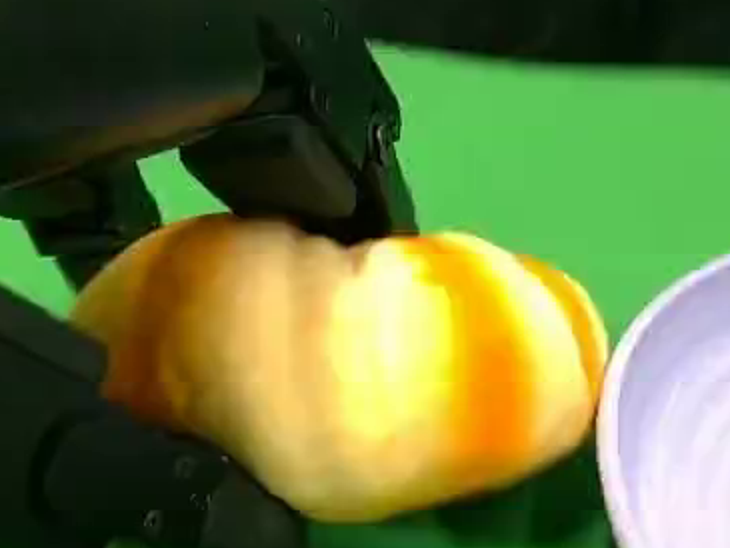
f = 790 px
### Find the real distance, not the image one, between the spot at pixel (679, 189) and the spot at pixel (677, 111). (Unit: cm) Reply in plain English.
approx 8.6 cm

### How far away does the spot at pixel (693, 487) sit from the point where this was shot in cm? Reply in plain English.
That's 14.8 cm.

### How far is the bread at (359, 363) from where the picture was taken in cm? Reply in plain English. Answer "absent" if you can't see it.
It's roughly 11.9 cm from the lens.

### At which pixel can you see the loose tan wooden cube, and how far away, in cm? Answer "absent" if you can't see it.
absent

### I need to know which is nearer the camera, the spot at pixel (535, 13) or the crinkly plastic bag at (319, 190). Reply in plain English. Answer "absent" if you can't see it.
absent

